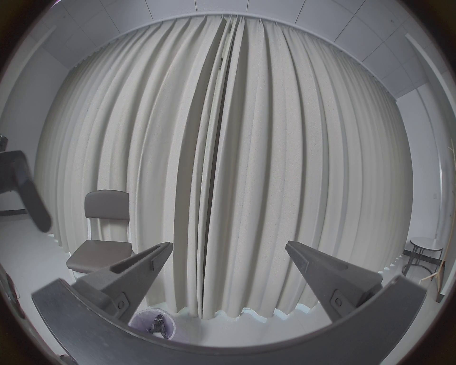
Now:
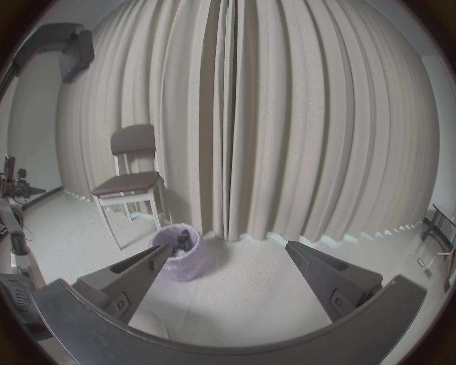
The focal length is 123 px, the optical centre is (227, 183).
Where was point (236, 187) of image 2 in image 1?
[210, 279]
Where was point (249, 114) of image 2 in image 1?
[226, 212]
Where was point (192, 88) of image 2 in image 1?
[170, 176]
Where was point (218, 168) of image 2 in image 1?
[192, 262]
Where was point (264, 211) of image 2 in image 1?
[238, 295]
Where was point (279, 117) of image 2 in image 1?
[255, 215]
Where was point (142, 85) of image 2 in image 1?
[123, 148]
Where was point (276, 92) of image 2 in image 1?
[254, 190]
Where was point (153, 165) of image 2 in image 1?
[126, 235]
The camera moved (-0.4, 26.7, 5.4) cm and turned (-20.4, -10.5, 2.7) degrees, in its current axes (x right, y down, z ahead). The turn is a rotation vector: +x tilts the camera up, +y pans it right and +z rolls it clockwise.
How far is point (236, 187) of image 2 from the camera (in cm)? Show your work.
Same point in image 1: (210, 279)
Lens distortion: too large to triangulate
Depth by eye ~ 65.5 cm
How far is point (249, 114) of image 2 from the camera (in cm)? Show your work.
Same point in image 1: (226, 212)
Lens distortion: too large to triangulate
Depth by eye ~ 56.4 cm
